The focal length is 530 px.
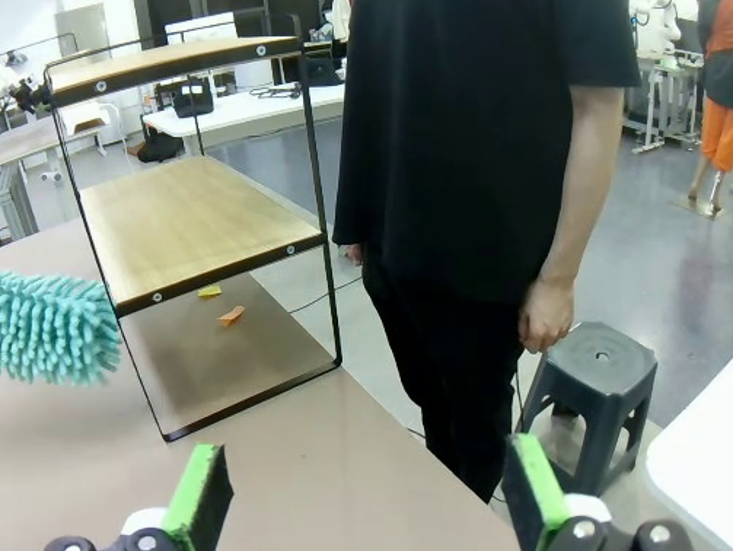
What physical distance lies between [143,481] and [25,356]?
0.535 feet

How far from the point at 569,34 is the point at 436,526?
1.578 feet

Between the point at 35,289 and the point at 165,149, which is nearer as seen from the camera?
the point at 35,289

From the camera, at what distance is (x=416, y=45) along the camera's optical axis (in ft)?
1.829

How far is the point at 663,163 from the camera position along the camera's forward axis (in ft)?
11.118

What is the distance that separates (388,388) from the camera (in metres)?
1.689

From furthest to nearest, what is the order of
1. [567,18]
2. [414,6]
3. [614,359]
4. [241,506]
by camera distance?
[614,359]
[414,6]
[567,18]
[241,506]

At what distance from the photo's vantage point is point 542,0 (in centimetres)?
47.3

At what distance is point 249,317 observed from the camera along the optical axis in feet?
2.213

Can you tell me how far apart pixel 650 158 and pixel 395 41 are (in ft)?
11.901

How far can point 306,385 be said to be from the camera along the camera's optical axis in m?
0.547

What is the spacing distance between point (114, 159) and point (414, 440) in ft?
15.804

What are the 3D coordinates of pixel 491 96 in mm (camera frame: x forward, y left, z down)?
(532, -135, -191)

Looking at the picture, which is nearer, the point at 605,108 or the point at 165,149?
the point at 605,108

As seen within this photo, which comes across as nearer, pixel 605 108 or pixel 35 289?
pixel 35 289

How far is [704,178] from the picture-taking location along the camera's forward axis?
2.882 m

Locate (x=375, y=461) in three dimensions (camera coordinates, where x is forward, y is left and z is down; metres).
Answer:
(0.450, -0.009, 0.166)

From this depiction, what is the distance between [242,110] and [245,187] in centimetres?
150.6

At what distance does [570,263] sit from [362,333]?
4.789 feet

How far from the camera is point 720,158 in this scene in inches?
92.82

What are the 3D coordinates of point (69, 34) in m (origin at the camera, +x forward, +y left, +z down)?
(4.739, 3.248, -2.719)

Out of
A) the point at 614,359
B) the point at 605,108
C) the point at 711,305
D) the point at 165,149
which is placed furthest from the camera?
the point at 165,149

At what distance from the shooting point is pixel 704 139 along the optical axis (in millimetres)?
2457
